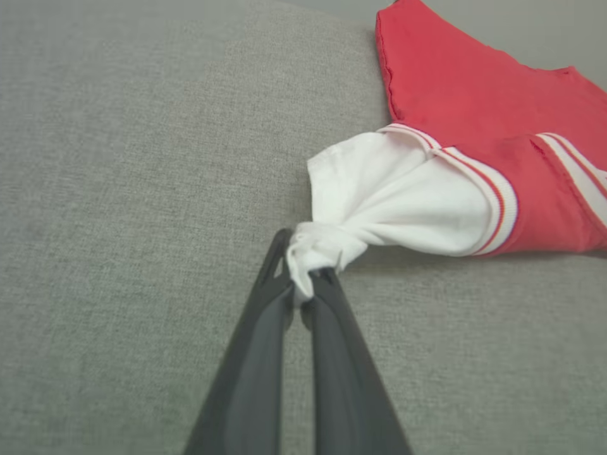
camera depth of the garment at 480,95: 25.5 cm.
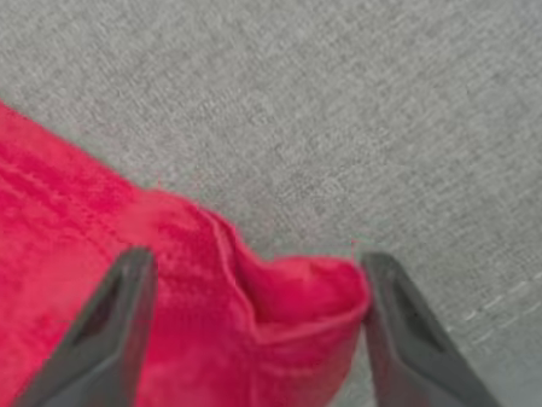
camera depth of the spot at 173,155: 16.5 cm.
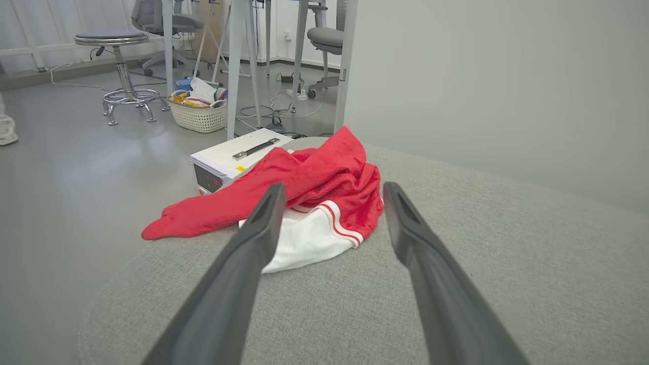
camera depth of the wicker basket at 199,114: 123.6 cm.
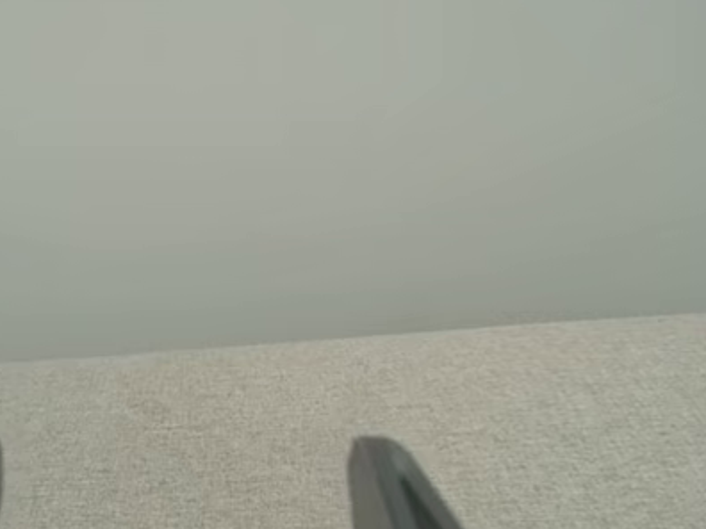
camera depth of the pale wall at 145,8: 54.0 cm.
